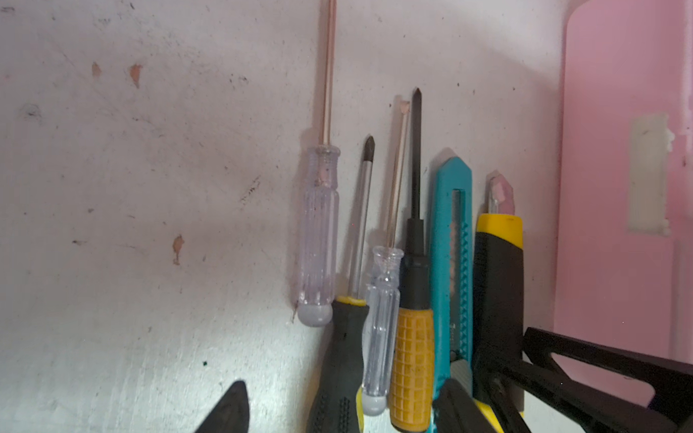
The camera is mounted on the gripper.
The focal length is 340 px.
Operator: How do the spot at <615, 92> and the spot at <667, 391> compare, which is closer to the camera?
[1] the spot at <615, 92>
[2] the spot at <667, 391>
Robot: 2
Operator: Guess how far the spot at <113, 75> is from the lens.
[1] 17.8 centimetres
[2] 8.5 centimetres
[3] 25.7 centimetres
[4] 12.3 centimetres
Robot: 4
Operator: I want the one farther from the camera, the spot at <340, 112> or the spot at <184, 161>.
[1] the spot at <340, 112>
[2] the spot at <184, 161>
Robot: 1
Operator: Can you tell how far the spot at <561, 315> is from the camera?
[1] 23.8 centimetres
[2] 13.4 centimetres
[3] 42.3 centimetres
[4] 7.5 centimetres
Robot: 1
